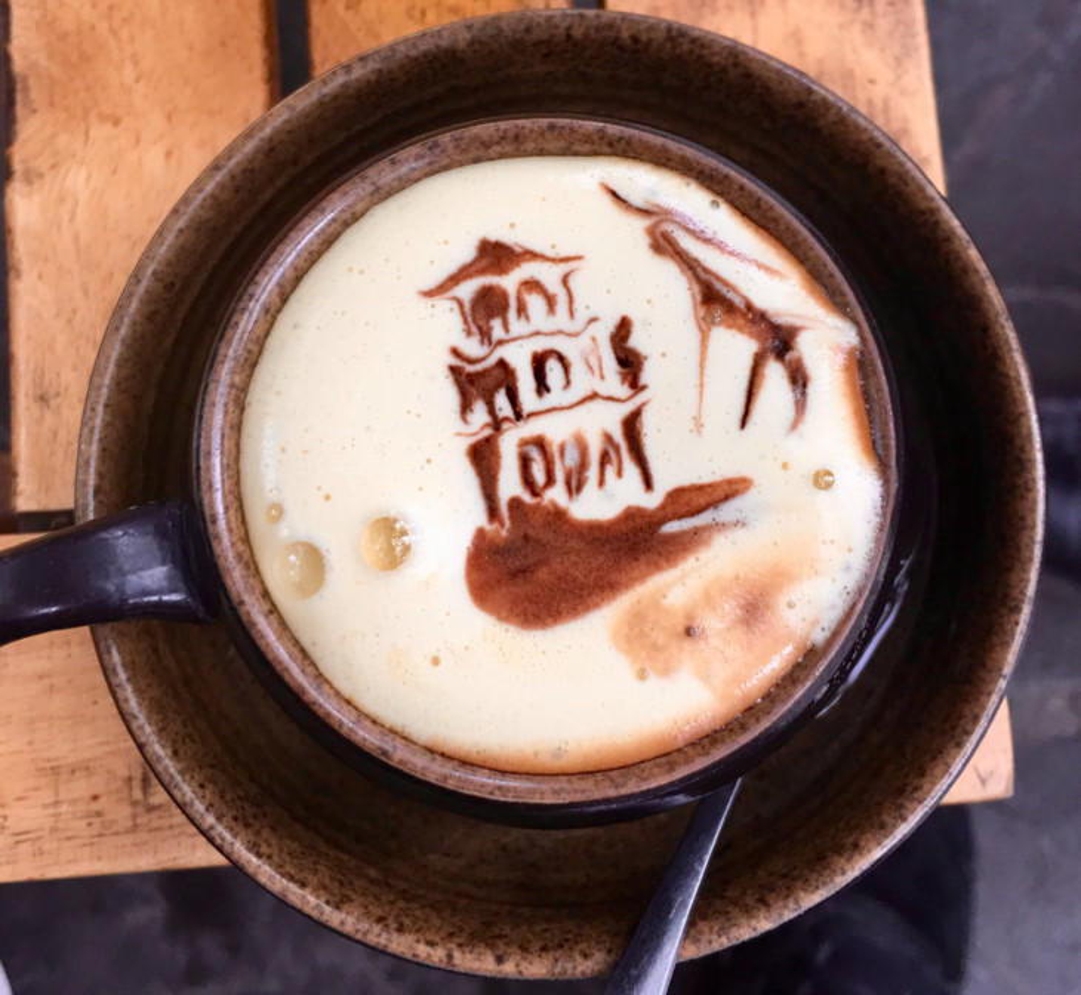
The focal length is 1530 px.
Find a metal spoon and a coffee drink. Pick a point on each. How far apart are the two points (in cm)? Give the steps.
Metal spoon: pixel (673, 903), depth ≈ 19.0 cm
Coffee drink: pixel (560, 464), depth ≈ 18.3 cm
Difference in the image plane ≈ 5.6 cm
Depth difference = 19.0 - 18.3 = 0.7 cm
Straight-line distance = sqrt(difference in the image plane^2 + depth difference^2) = sqrt(5.6^2 + 0.7^2) = 5.6 cm
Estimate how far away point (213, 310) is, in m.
0.198
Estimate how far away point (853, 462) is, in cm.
18.4
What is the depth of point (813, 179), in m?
0.198
